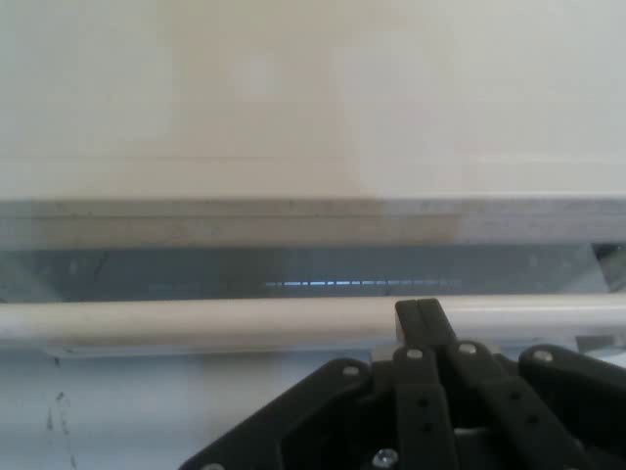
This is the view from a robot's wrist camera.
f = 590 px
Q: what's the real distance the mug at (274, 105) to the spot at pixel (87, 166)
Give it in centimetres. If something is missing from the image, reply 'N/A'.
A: N/A
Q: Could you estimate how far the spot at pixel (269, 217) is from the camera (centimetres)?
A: 28.4
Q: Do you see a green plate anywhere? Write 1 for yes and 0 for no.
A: 0
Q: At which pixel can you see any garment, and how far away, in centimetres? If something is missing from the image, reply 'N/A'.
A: N/A
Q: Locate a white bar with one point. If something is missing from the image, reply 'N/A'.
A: (196, 318)
